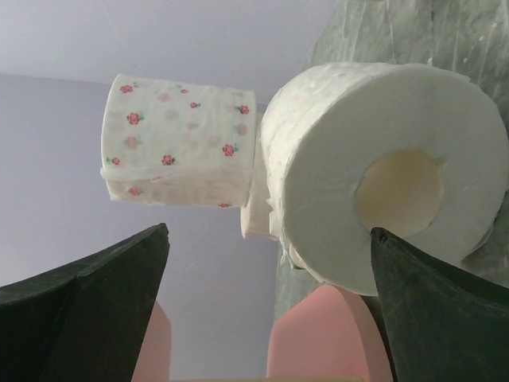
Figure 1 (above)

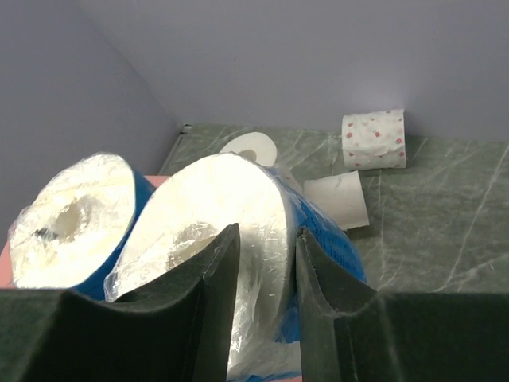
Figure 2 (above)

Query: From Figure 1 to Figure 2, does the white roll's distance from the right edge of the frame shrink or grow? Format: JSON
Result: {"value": "shrink"}
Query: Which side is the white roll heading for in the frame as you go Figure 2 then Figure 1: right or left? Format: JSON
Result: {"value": "left"}
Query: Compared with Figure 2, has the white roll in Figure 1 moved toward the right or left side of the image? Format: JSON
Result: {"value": "left"}
